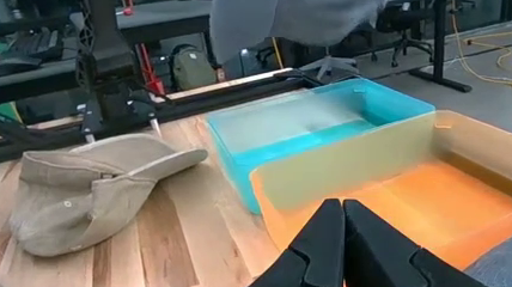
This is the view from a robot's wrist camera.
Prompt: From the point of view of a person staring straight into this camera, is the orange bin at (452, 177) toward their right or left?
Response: left

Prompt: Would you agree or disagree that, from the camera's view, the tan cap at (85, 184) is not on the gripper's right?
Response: agree

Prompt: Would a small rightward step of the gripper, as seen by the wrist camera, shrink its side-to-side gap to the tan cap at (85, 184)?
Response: no

